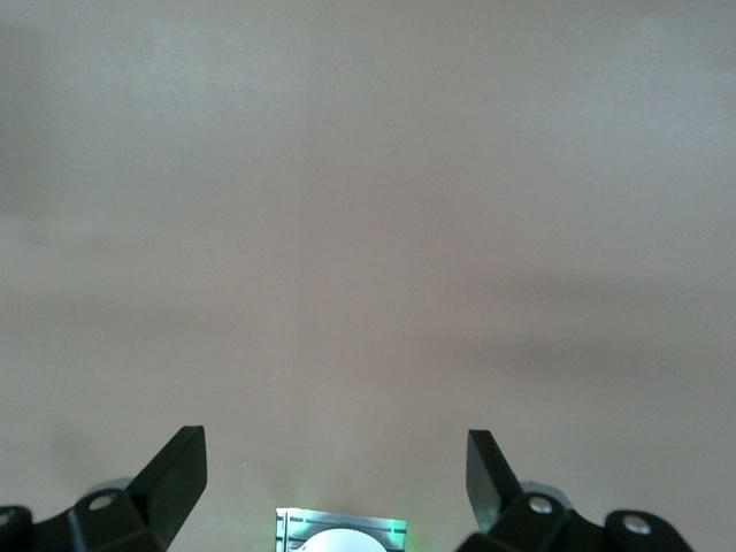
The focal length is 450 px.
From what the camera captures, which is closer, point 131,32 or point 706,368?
point 131,32

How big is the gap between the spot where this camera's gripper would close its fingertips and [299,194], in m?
0.419

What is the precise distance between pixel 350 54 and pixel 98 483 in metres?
0.716

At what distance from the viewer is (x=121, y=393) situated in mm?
633

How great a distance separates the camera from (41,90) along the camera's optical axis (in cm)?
52.4

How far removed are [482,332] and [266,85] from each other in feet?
1.322

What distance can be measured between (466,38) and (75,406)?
0.718 meters

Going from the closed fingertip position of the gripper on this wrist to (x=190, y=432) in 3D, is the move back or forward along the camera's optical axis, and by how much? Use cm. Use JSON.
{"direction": "back", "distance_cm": 2.3}

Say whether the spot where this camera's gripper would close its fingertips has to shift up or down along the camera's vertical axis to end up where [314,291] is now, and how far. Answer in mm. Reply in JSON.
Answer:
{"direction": "up", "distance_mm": 42}

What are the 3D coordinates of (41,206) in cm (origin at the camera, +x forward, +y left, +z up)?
(56.3, 42.0, 9.1)

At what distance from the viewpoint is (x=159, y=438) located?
0.651m

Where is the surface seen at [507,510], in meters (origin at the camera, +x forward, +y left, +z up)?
(0.106, -0.033, -0.056)

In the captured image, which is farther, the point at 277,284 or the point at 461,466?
the point at 461,466

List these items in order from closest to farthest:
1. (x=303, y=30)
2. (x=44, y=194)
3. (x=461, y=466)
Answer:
(x=303, y=30), (x=44, y=194), (x=461, y=466)

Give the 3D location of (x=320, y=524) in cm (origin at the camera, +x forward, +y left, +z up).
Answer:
(67.9, 7.8, -38.0)

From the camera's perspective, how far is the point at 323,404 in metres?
0.621

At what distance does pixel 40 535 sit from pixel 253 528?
683 millimetres

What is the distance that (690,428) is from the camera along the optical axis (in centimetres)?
60.5

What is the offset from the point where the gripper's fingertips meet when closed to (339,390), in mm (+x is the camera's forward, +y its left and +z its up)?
(450, 32, -96)

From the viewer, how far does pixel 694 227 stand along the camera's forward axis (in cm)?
53.3

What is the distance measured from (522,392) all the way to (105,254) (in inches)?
22.98

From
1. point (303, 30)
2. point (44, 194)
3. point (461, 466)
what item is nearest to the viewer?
point (303, 30)

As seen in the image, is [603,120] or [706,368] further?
[706,368]

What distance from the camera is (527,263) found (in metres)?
0.554

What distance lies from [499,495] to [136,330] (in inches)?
23.81

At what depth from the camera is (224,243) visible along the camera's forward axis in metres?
0.565

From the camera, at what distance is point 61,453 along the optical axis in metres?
0.667
